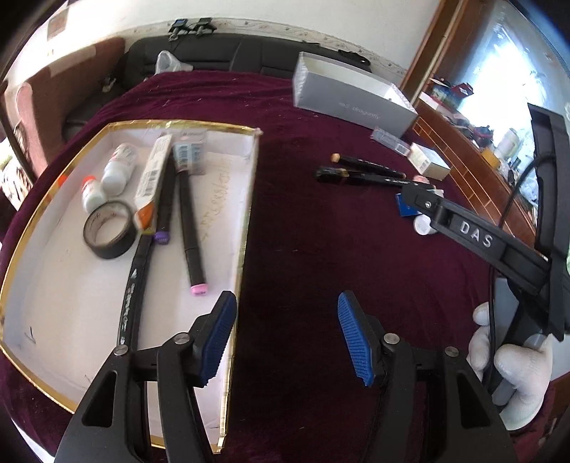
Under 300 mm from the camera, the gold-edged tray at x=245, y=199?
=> yes
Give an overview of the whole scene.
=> A dark reddish table fills most of the view, with a gold-rimmed white tray of pens, tape and small bottles on the left. A white box sits at the back, and several small items are scattered near the right edge. Black gripper fingers reach in from the bottom, and another robot arm with a white-covered gripper is on the right.
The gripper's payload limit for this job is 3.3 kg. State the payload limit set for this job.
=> 3.3 kg
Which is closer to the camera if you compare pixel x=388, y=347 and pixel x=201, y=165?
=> Pretty sure it's pixel x=388, y=347.
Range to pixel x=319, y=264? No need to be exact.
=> Pixel x=319, y=264 sits about 204 mm away.
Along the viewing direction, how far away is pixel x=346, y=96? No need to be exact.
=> Close to 373 mm.
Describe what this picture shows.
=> A robot gripper hovers over a dark tabletop that holds a white tray of small items, with a white box and other objects towards the back.
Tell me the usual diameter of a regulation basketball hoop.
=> About 46 cm (18 inches)
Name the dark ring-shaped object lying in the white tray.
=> A roll of tape
